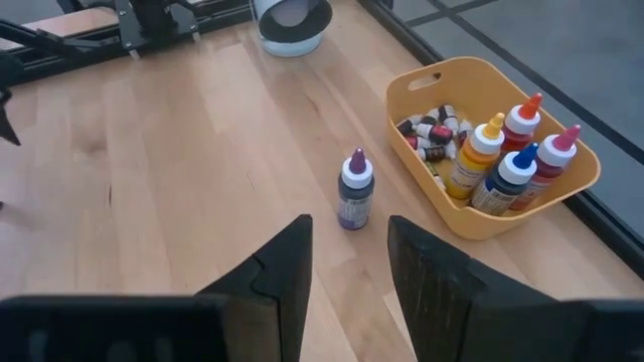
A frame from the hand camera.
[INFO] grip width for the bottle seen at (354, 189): 3 cm
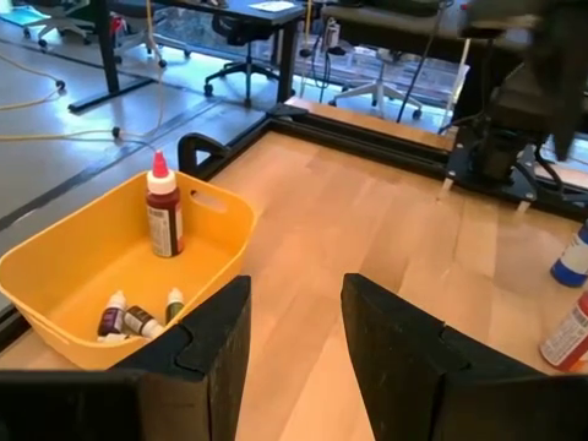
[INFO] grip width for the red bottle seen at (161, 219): 3 cm
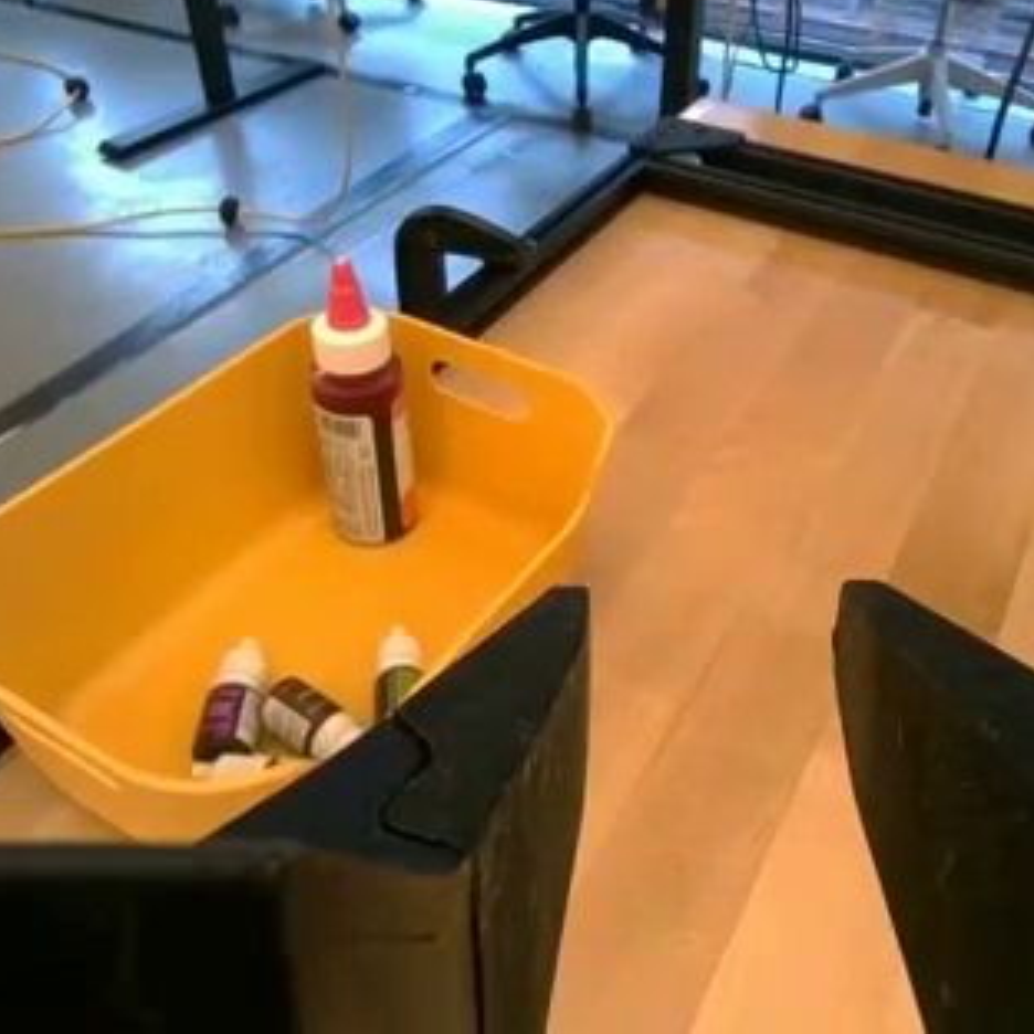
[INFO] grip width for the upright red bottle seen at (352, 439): 3 cm
